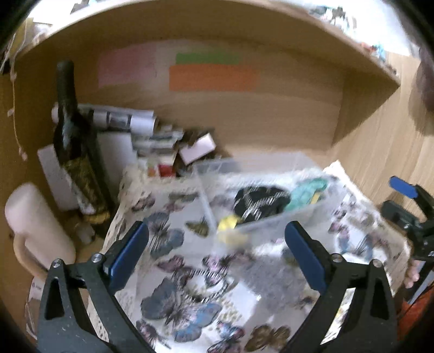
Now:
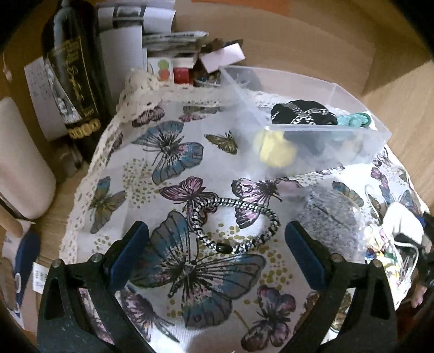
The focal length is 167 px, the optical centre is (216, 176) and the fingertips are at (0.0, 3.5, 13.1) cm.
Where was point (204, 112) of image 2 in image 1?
[184, 201]
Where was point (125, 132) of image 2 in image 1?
[128, 218]
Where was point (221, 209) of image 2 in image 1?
[195, 276]
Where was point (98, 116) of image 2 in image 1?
[107, 208]
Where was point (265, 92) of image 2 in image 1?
[235, 173]
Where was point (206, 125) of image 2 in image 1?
[186, 213]
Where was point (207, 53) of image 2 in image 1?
[185, 146]
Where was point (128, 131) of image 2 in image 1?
[129, 217]
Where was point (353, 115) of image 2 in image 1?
[308, 184]
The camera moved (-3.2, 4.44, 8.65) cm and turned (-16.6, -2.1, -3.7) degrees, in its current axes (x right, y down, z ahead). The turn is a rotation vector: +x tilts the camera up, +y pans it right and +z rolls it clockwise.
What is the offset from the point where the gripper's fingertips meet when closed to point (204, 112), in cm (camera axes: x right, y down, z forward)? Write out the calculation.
In image 1: (184, 201)
Lens distortion: too large to triangulate
Depth ≈ 23.2 cm
Right of the camera ≈ -1.8 cm
Down from the camera ≈ -9.3 cm
From the fingertips = (right, down, depth) - fingertips = (-1.8, -9.3, 23.2) - (0.0, 3.5, 13.1) = (-1.8, -12.8, 10.1) cm
Between the fingers? no
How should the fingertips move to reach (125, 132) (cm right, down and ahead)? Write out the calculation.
In image 1: (128, 218)
Lens distortion: too large to triangulate
Depth ≈ 19.4 cm
Right of the camera ≈ -12.1 cm
Down from the camera ≈ -5.8 cm
From the fingertips = (right, down, depth) - fingertips = (-12.1, -5.8, 19.4) - (0.0, 3.5, 13.1) = (-12.1, -9.3, 6.3) cm
Between the fingers? no
